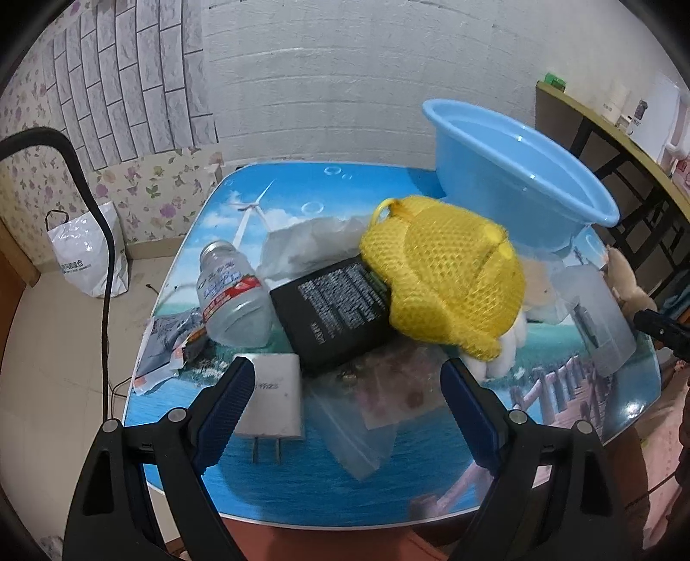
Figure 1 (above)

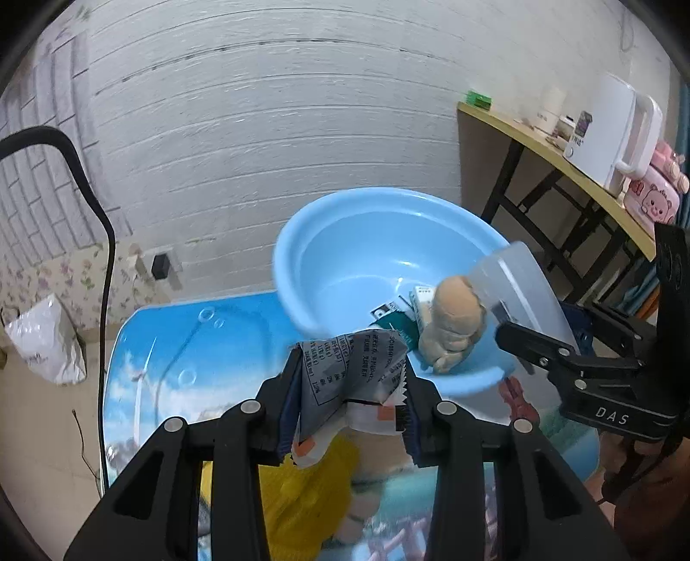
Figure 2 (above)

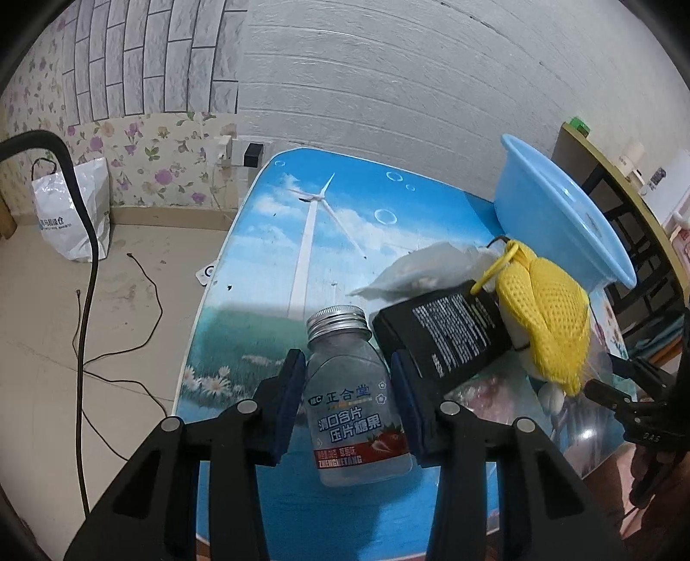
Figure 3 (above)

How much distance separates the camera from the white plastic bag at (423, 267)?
Somewhere near 6.1 inches.
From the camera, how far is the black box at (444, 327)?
That's 5.8 inches.
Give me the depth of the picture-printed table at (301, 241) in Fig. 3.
About 7.5 inches.
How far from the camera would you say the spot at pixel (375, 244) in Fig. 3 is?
Estimated at 8.2 inches.
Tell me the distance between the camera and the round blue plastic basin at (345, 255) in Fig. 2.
It's roughly 12.4 inches from the lens.
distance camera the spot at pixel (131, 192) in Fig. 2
Maybe 17.8 inches.
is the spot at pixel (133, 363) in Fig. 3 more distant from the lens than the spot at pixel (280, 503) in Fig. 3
Yes.
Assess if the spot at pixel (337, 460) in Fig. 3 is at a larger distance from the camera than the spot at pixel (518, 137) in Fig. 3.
No.
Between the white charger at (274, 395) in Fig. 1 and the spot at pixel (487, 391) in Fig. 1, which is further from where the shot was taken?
The white charger at (274, 395) in Fig. 1 sits farther back.
